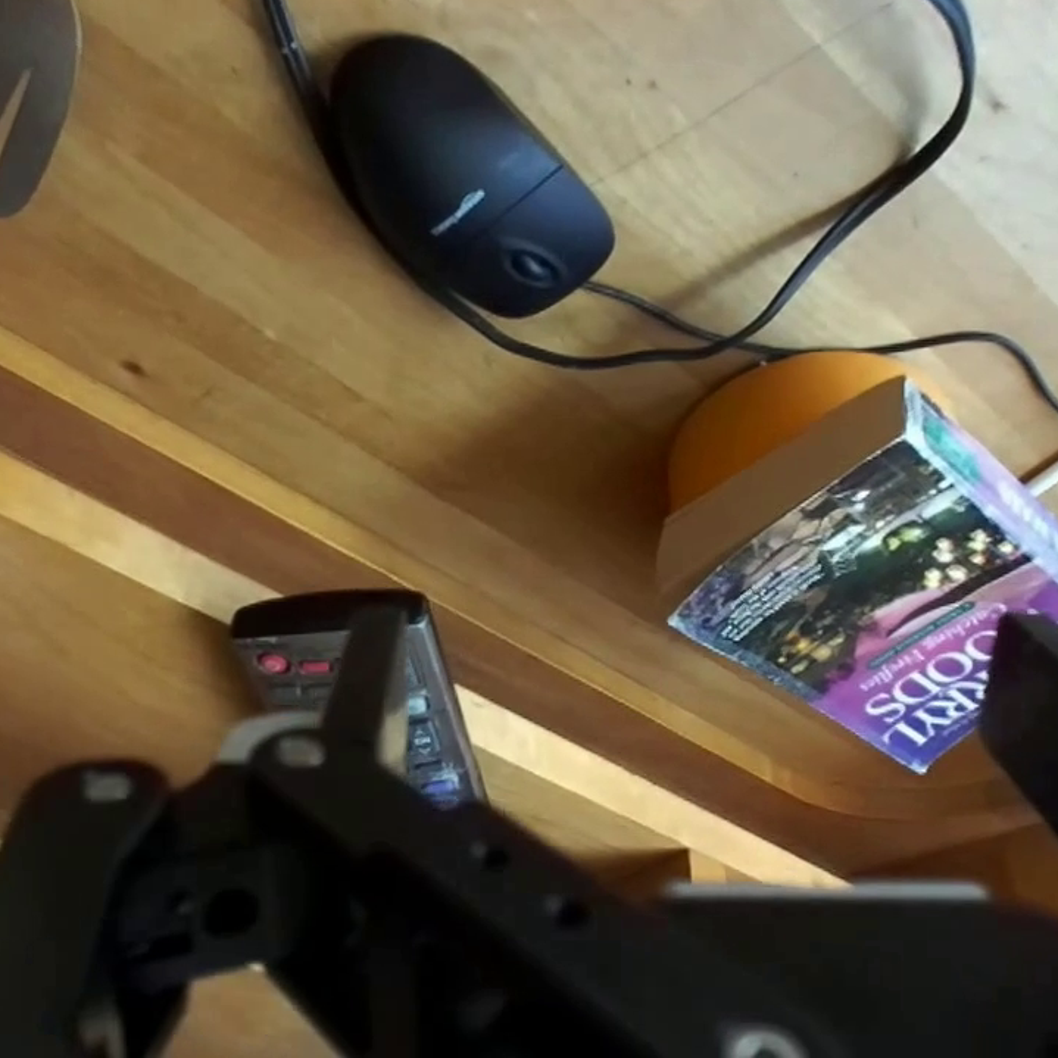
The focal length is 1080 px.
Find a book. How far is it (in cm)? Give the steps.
Position in the image: (849, 562)
Endpoints: (797, 697), (1010, 474)
Size in pixels = sqrt((1010 - 797)^2 + (697 - 474)^2) = 308 px
True size: about 11.6 cm
Distance from the camera = focal length * true size / size in pixels = 1080 * 11.6 / 308 = 40.7 cm
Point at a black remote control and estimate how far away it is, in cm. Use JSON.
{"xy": [286, 629], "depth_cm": 26.6}
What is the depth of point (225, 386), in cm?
43.6
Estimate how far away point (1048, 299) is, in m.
0.40
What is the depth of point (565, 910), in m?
0.09
